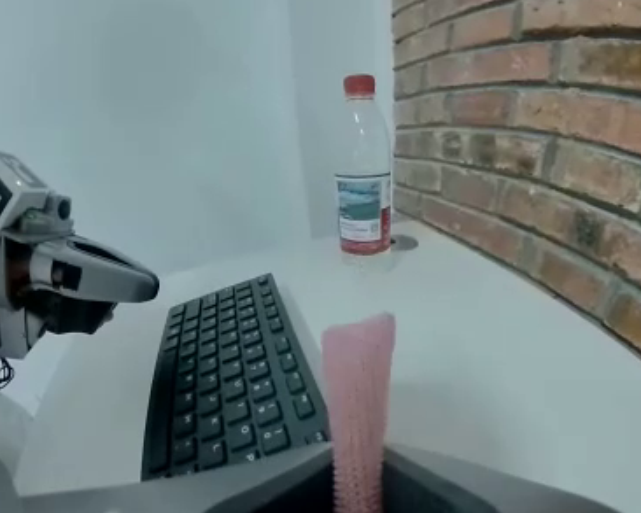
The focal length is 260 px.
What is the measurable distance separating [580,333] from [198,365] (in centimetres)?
36.7

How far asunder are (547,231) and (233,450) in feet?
1.235

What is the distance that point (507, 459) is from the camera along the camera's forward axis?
0.108m

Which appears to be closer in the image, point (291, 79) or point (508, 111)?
point (508, 111)

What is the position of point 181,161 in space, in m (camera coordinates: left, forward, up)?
(0.289, 0.536, 0.202)

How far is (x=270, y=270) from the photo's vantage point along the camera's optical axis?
0.394 m

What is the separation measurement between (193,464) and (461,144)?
48.5cm

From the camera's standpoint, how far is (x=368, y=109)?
265mm

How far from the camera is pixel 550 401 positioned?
13.4cm

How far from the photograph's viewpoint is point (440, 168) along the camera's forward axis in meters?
0.430

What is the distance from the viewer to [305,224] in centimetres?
61.3

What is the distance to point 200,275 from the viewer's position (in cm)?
41.5

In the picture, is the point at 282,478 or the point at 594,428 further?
the point at 594,428

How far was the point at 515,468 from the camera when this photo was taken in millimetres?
101

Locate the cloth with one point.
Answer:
[359,421]

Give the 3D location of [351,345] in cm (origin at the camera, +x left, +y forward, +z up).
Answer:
(-1.1, 9.1, -3.2)

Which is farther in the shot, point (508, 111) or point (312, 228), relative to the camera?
point (312, 228)

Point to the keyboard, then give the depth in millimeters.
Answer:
[219, 372], 185 millimeters

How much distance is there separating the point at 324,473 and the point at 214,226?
59.2cm
